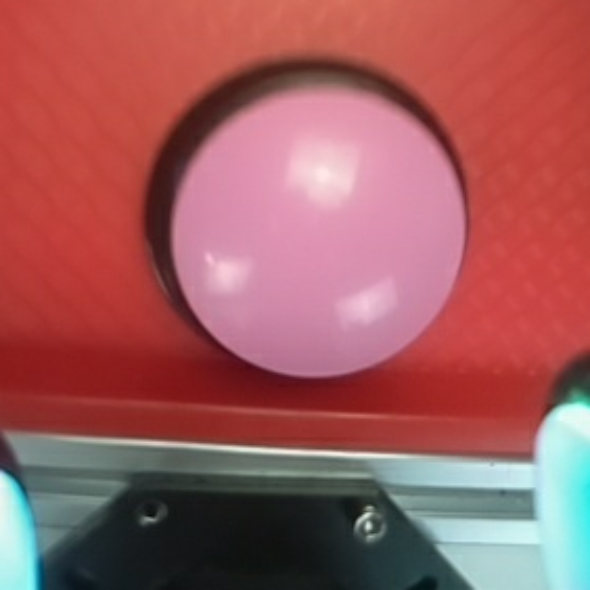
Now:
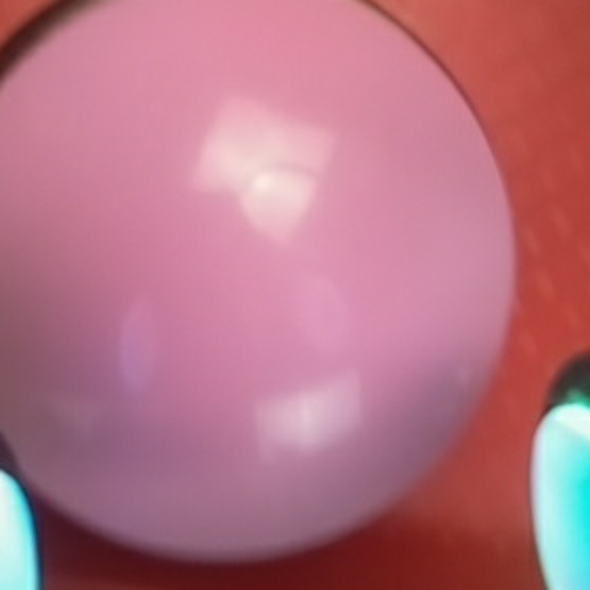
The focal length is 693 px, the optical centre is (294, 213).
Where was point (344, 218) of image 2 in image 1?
[368, 205]
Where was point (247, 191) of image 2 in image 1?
[318, 199]
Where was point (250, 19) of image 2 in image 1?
[308, 113]
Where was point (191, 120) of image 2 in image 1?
[286, 168]
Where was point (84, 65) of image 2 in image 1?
[231, 149]
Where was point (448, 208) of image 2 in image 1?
[422, 192]
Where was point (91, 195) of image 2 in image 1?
[243, 211]
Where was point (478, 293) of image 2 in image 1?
[443, 233]
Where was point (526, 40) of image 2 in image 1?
[476, 65]
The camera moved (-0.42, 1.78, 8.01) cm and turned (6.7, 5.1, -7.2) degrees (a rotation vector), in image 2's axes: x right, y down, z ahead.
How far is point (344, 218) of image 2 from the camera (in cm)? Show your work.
Match in image 1: (368, 205)
Lens distortion: small
With the camera's turn undone = (368, 205) rotated by (-6.7, -5.1, 7.2) degrees = (302, 291)
Shift in y = 291 - 218 = 73 px
Pixels from centre = 291 - 213 = 78 px
Depth = (focal length * move down - pixels from centre * move ahead) / shift = (693 * 1.78 - 78 * 8.01) / 73 = (1233.54 - 624.78) / 73 = 608.76 / 73 = 8.3 cm
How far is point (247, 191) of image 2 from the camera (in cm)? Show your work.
Match in image 1: (318, 199)
Lens distortion: small
With the camera's turn undone = (318, 199) rotated by (-6.7, -5.1, 7.2) degrees = (253, 279)
Shift in y = 279 - 191 = 88 px
Pixels from centre = 279 - 213 = 66 px
Depth = (focal length * move down - pixels from centre * move ahead) / shift = (693 * 1.78 - 66 * 8.01) / 88 = (1233.54 - 528.66) / 88 = 704.88 / 88 = 8.0 cm
